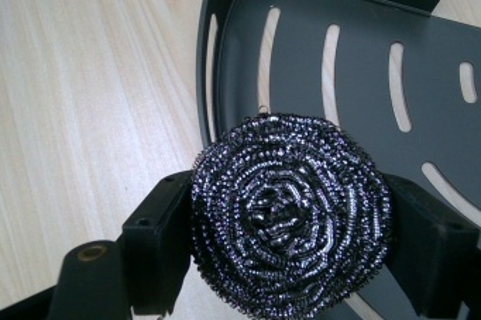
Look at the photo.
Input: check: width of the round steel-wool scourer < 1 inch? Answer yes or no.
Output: No.
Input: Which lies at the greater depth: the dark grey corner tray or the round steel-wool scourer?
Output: dark grey corner tray
